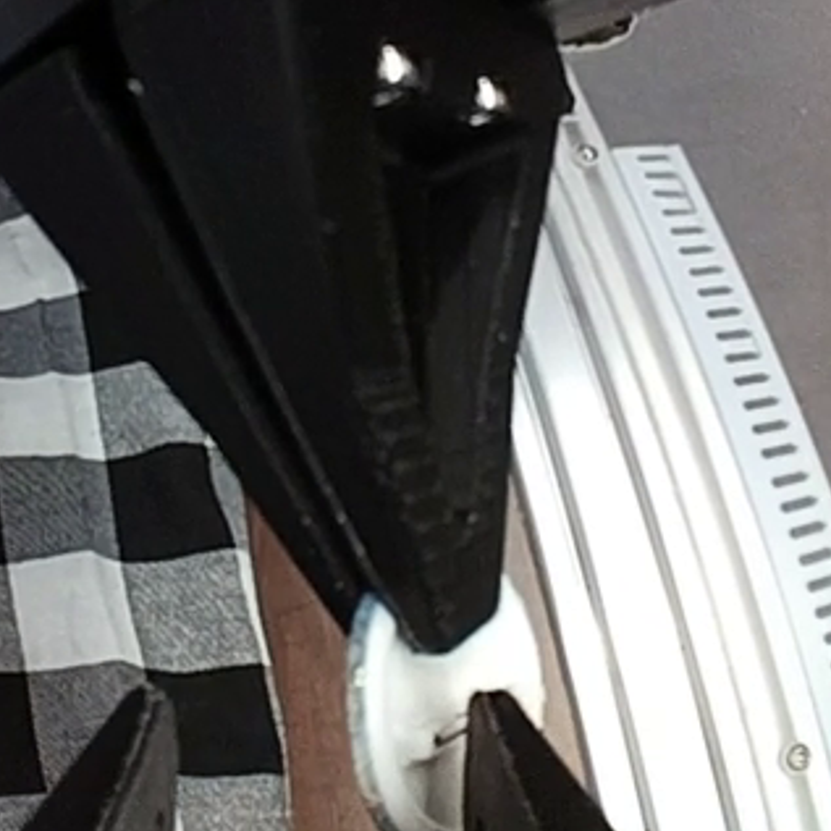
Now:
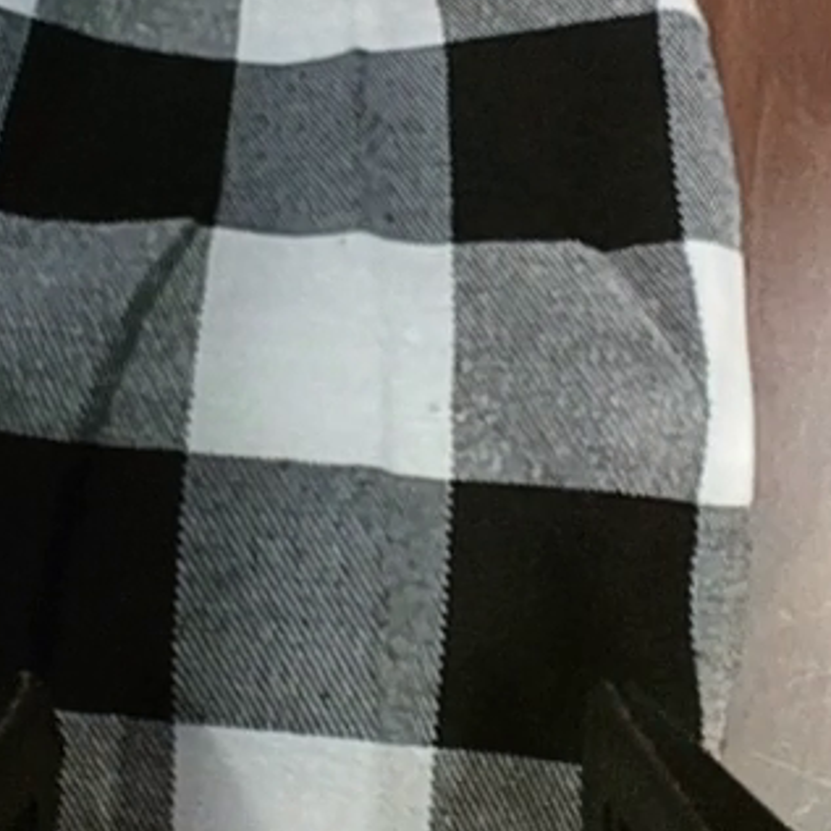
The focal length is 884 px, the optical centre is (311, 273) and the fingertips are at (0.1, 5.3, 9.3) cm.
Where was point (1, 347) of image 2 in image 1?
out of view
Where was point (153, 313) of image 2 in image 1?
out of view
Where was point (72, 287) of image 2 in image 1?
out of view
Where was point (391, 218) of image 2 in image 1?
[64, 366]
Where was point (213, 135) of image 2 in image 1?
out of view
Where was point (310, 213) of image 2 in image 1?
[29, 368]
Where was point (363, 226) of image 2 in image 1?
[52, 370]
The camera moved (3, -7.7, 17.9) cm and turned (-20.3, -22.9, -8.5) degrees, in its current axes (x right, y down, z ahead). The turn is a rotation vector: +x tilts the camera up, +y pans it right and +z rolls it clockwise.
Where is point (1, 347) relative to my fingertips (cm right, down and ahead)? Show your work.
Same point in image 1: out of view, so can't triangulate
Depth by eye ≈ 12.4 cm
Right of the camera ≈ -4.5 cm
Down from the camera ≈ 1.1 cm
From the fingertips = (right, down, depth) − fingertips = (-4.5, 1.1, 12.4) − (0.1, 5.3, 9.3) = (-4.6, -4.2, 3.1) cm
Is that point where the fingertips would close? no
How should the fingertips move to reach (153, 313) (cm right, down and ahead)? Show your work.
Same point in image 1: out of view, so can't triangulate
Depth by eye ≈ 13.3 cm
Right of the camera = (x − centre x) × depth ÷ focal length = (153 − 311) × 13.3 ÷ 884 = -2.4 cm
Down from the camera = (y − centre y) × depth ÷ focal length = (313 − 273) × 13.3 ÷ 884 = 0.6 cm
From the fingertips = (right, down, depth) − fingertips = (-2.4, 0.6, 13.3) − (0.1, 5.3, 9.3) = (-2.5, -4.7, 4.0) cm
Is that point where the fingertips would close? no
